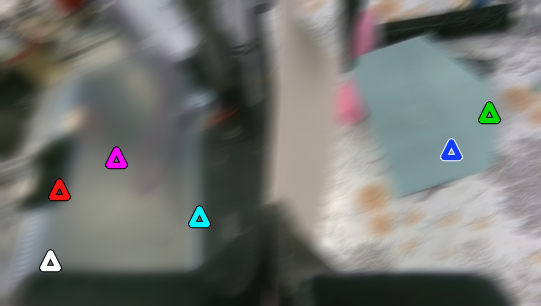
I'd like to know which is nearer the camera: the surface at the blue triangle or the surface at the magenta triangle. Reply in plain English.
Of the surface at the blue triangle and the surface at the magenta triangle, the camera is closer to the surface at the blue triangle.
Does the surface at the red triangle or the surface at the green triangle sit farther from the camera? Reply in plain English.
Of the surface at the red triangle and the surface at the green triangle, the one farther from the camera is the surface at the red triangle.
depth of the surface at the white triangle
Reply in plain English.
Seen from the camera, the surface at the white triangle lies at a depth of 61.9 cm.
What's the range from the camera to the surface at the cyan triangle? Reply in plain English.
The camera is separated from the surface at the cyan triangle by 55.4 cm.
